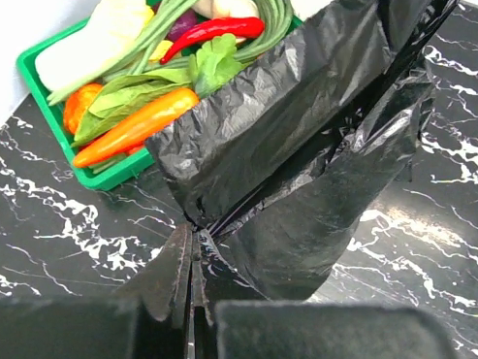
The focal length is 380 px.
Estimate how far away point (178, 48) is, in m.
0.52
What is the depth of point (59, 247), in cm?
50.5
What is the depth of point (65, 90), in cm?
50.9
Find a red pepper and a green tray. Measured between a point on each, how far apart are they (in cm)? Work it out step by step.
Red pepper: pixel (249, 27), depth: about 53.7 cm
Green tray: pixel (129, 168), depth: about 47.5 cm
Gap in the image plane: about 25.9 cm
Depth gap = 53.7 - 47.5 = 6.2 cm
Straight-line distance = sqrt(gap in the image plane^2 + depth gap^2) = sqrt(25.9^2 + 6.2^2) = 26.6 cm
